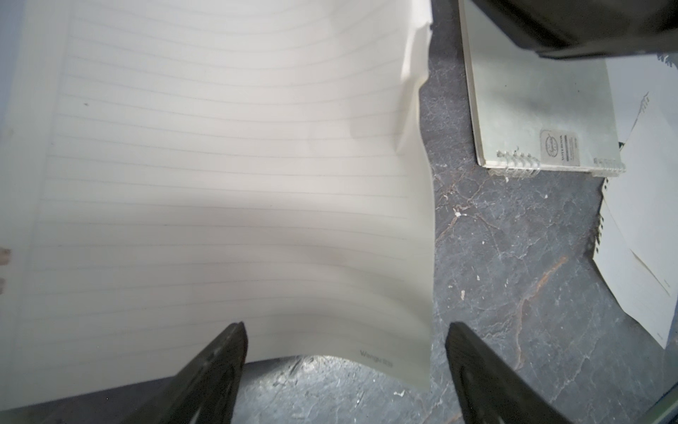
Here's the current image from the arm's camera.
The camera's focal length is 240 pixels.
Query: So how far away from us is the spot at pixel (586, 237) in this picture?
(a) 23.4 cm
(b) 11.2 cm
Result: (a)
Query: Can you see whether the spot at pixel (489, 153) or the spot at pixel (65, 67) is farther from the camera?
(a) the spot at pixel (489, 153)
(b) the spot at pixel (65, 67)
Result: (a)
Query: Would the spot at pixel (583, 376) be farther from the viewpoint than the spot at pixel (325, 407)?
(a) No
(b) Yes
Result: (b)
